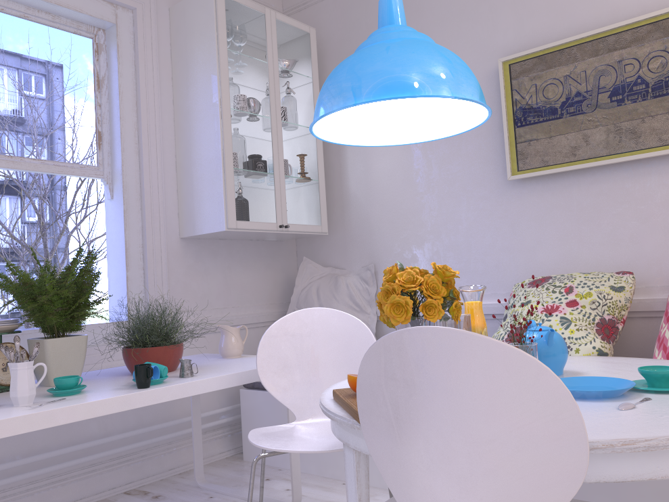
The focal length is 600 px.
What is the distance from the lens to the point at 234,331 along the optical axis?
2747 mm

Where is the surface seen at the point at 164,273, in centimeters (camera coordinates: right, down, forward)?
(-91, 12, 321)

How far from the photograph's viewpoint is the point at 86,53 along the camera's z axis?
10.3 ft

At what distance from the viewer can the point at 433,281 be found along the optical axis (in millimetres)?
1571

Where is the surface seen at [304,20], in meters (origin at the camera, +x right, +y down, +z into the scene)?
(-0.20, -1.54, 4.01)

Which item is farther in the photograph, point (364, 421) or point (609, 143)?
point (609, 143)

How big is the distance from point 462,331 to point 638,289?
6.88 feet

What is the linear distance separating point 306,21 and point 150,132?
1.44 m

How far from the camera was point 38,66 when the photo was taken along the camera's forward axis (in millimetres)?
2936

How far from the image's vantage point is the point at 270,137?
3380 millimetres

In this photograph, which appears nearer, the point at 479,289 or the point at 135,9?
the point at 479,289

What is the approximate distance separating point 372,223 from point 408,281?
209 centimetres

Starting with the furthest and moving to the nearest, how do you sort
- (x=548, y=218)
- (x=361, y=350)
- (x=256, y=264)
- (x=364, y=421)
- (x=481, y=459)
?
1. (x=256, y=264)
2. (x=548, y=218)
3. (x=361, y=350)
4. (x=364, y=421)
5. (x=481, y=459)

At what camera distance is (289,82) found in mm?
3538

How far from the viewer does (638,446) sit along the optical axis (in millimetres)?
1015

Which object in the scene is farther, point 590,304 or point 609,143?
point 609,143

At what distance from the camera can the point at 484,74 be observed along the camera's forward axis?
126 inches

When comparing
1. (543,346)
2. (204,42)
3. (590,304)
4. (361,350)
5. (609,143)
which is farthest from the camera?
(204,42)

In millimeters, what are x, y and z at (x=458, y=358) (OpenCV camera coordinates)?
(202, 174, 973)

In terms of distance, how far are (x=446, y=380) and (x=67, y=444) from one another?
7.71ft

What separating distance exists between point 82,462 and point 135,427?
13.0 inches

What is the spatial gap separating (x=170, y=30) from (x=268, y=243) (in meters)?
1.38

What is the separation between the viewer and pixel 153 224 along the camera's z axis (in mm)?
3192
